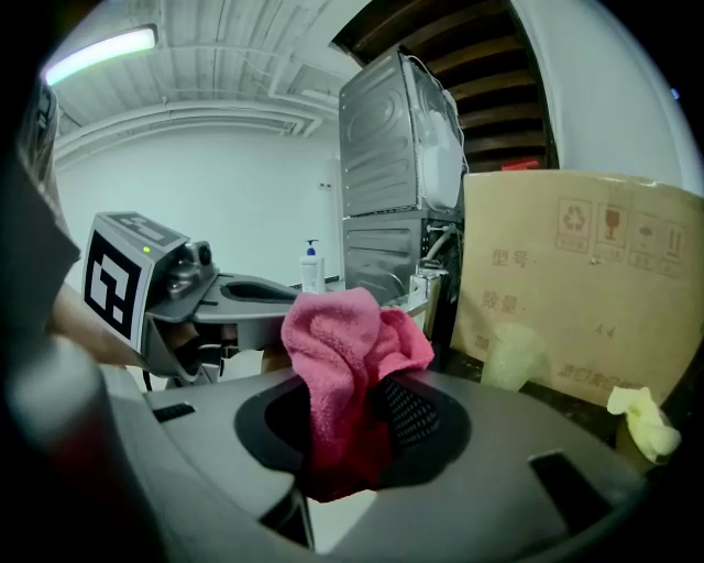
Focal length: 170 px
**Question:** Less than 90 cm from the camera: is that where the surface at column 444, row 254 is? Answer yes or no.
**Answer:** Yes

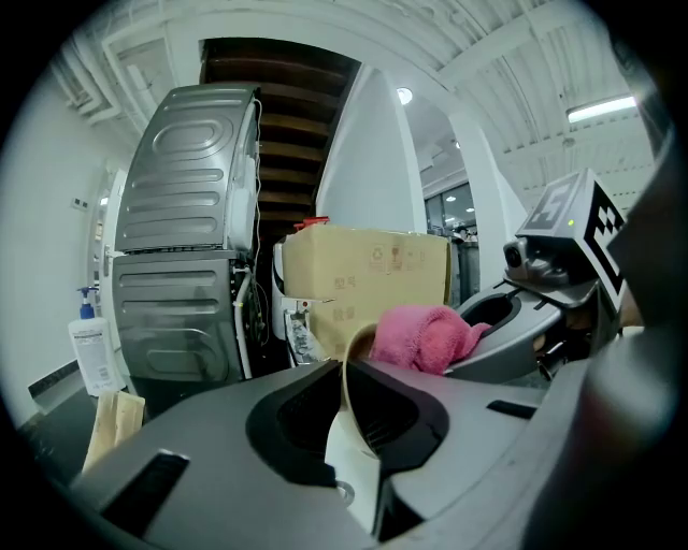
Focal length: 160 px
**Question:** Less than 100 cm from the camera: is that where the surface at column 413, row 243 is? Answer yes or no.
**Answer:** Yes

